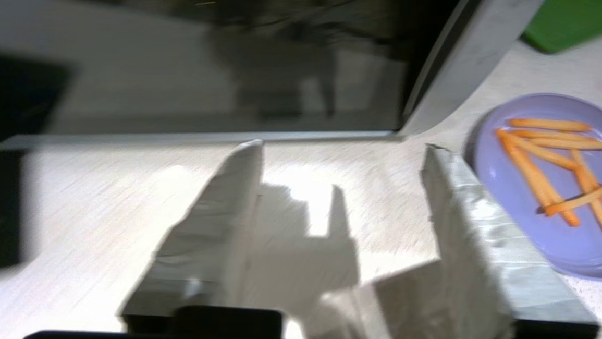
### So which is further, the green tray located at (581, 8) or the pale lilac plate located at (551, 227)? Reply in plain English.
Checking the green tray located at (581, 8) against the pale lilac plate located at (551, 227), the farther from the camera turns out to be the green tray.

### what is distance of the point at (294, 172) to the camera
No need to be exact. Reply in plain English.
From where the picture was taken, the point at (294, 172) is about 13 inches away.

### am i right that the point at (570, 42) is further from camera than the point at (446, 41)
yes

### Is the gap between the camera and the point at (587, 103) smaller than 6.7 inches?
no

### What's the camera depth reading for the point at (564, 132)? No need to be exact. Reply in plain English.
Seen from the camera, the point at (564, 132) lies at a depth of 14 inches.

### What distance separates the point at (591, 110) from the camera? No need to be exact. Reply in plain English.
The point at (591, 110) sits 14 inches from the camera.

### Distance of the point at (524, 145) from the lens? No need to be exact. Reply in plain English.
The range from the camera to the point at (524, 145) is 13 inches.

